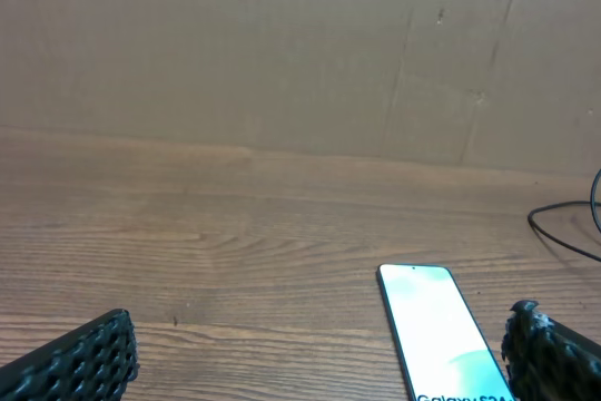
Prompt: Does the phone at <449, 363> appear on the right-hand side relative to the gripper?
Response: Yes.

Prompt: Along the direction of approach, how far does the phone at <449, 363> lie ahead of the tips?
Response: Approx. 12.3 cm.

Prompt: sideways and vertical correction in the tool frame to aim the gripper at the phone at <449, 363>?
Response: Right: 10.7 cm / down: 16.1 cm.

